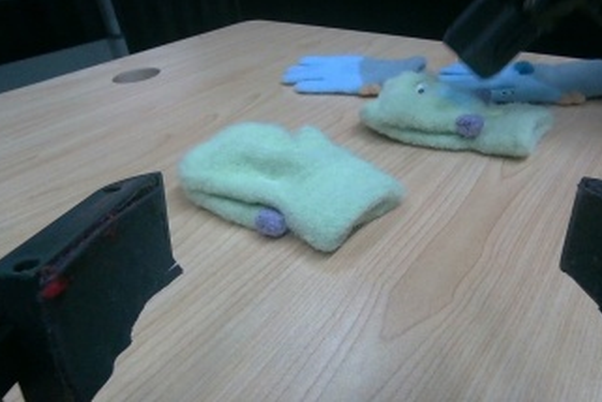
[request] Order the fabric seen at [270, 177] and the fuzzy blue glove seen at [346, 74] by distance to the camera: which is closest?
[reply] The fabric.
